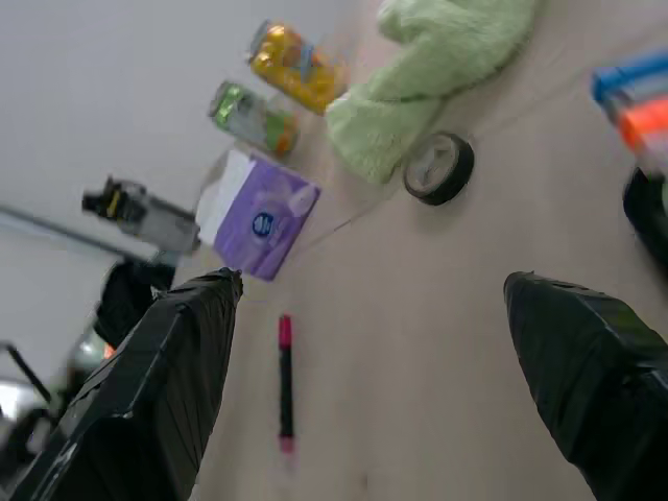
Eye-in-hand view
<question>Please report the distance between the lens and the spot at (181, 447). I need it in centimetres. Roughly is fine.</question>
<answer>6</answer>
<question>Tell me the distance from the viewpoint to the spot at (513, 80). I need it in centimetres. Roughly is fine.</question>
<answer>26</answer>
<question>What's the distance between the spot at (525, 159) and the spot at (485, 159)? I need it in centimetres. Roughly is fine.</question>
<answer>3</answer>
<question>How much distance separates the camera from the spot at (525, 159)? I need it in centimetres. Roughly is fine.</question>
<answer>23</answer>
